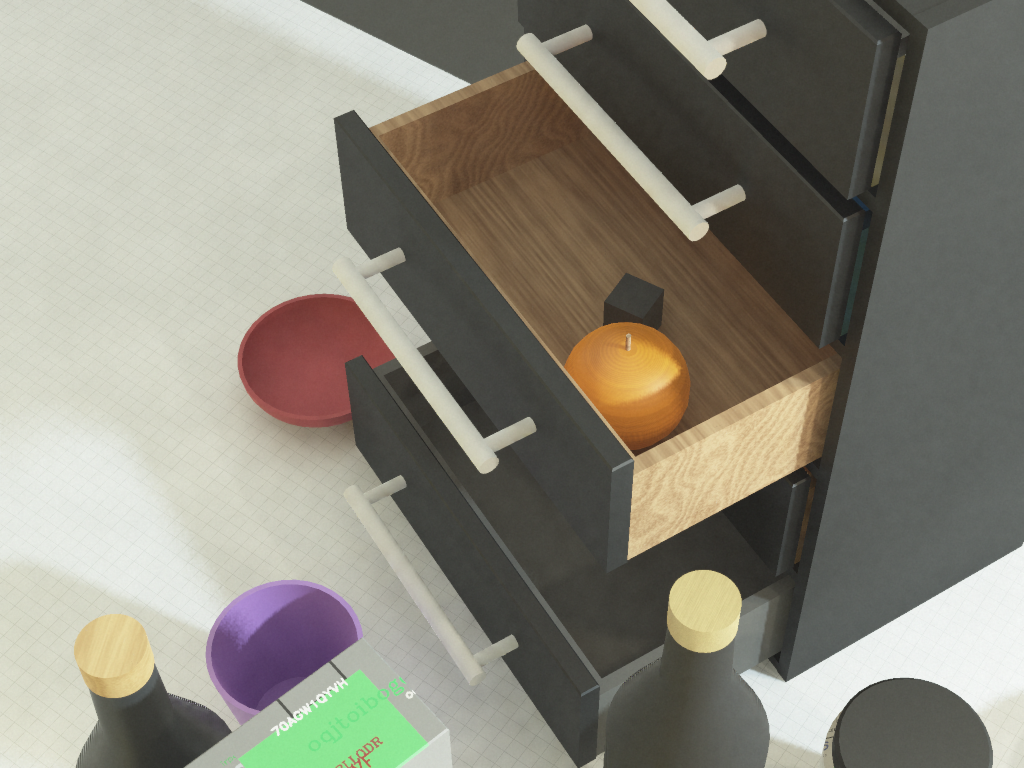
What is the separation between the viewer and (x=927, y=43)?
26.99 inches

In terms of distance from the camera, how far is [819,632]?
3.435 ft

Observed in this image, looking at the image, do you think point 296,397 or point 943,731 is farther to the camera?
point 296,397

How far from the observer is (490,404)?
36.44 inches

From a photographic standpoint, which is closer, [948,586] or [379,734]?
[379,734]

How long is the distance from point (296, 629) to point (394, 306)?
288 mm

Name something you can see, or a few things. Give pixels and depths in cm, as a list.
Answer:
- bowl [307,358]: 122.2 cm

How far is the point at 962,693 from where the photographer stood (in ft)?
3.504

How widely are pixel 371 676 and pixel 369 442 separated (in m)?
0.397

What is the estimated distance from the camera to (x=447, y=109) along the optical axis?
3.213ft

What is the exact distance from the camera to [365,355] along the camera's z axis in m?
1.219

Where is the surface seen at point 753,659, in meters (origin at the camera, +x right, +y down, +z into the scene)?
(0.140, 0.160, 1.063)

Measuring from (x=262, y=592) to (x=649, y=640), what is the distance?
230mm

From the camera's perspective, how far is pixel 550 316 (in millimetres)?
977

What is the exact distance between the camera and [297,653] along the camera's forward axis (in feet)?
3.479

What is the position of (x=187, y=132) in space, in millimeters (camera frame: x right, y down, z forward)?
(-241, -187, 1361)

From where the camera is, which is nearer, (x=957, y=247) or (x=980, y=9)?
(x=980, y=9)

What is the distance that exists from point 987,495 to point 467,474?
1.046ft
